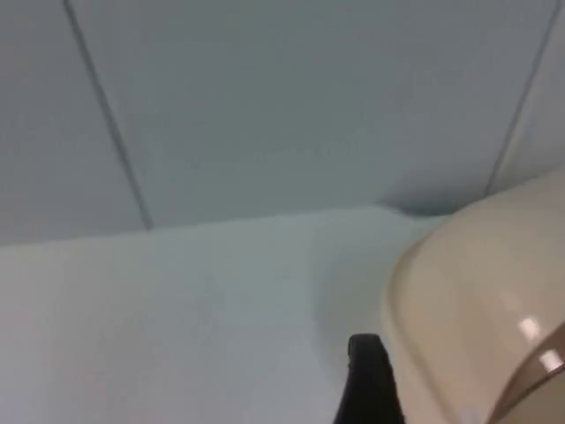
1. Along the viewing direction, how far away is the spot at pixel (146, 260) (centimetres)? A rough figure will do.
61
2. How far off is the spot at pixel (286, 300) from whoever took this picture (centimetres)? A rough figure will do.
56
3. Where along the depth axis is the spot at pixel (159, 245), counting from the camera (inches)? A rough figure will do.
24
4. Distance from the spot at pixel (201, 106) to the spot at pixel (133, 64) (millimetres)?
70
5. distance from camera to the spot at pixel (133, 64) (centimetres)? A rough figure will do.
46
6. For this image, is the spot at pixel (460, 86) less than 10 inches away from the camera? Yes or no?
No
